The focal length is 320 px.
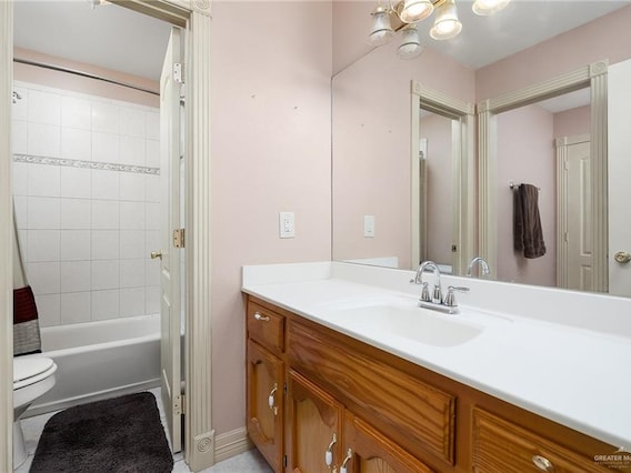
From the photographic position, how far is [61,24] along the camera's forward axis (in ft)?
6.57

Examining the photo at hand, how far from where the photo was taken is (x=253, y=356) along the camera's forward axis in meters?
1.43

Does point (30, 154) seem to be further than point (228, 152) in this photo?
Yes

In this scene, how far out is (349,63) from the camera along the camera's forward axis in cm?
173

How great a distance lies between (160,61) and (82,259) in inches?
66.7

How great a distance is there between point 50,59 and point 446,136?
2.88m

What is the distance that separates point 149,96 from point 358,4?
2.01m

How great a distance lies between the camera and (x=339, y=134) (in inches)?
70.1

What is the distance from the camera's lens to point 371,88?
167cm

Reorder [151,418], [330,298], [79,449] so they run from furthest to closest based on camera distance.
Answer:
[151,418] > [79,449] > [330,298]

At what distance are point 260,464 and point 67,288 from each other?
204 cm

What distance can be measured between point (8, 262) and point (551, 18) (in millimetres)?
1871

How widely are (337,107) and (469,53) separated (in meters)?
0.74

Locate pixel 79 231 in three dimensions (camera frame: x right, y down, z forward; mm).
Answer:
(-1879, -40, 2452)

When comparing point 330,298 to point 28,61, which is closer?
point 330,298

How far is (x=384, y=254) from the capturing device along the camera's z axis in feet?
5.19

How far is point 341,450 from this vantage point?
92 cm

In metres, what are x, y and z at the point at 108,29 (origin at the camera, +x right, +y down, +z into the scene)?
(-1.38, -1.38, 2.06)

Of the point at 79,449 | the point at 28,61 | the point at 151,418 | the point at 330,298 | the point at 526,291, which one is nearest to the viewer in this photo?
the point at 526,291

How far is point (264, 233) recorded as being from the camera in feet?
5.11

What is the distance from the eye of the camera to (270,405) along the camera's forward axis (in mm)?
1288

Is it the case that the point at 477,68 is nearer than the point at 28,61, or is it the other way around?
the point at 477,68

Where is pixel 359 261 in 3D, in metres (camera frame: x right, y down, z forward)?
(0.23, 0.13, 1.68)
